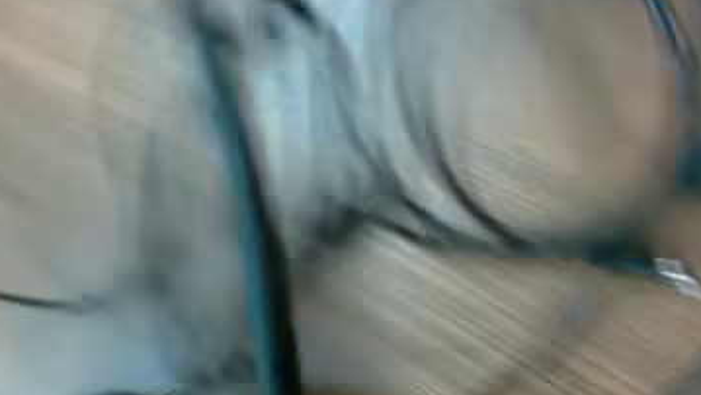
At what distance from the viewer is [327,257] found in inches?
8.51

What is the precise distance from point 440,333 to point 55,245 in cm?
18.0

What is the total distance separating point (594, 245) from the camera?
181mm

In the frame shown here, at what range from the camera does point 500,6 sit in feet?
0.659

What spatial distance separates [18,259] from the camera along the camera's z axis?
11.20 inches

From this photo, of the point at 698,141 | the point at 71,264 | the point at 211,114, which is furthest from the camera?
the point at 71,264

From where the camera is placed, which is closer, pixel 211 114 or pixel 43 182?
pixel 211 114

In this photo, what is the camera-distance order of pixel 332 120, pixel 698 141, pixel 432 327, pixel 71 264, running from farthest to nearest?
pixel 71 264, pixel 332 120, pixel 432 327, pixel 698 141

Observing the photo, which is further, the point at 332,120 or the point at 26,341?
the point at 26,341

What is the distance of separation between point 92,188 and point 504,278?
0.178 meters

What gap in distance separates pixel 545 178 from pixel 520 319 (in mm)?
41

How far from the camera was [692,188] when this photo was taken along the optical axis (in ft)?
0.568

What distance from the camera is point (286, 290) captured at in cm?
22.2

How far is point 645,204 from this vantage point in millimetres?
178

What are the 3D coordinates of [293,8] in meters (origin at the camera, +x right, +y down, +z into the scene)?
(-0.021, -0.068, 0.233)

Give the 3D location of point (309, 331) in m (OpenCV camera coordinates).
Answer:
(-0.014, 0.046, 0.216)

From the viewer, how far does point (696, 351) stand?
168mm

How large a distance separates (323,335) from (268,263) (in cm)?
3.3

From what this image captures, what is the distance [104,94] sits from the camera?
0.271 metres

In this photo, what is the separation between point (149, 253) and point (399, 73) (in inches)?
4.79

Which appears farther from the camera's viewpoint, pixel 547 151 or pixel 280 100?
pixel 280 100

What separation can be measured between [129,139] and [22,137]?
7.2cm

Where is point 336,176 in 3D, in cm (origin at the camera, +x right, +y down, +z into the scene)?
(-0.5, -0.7, 21.8)
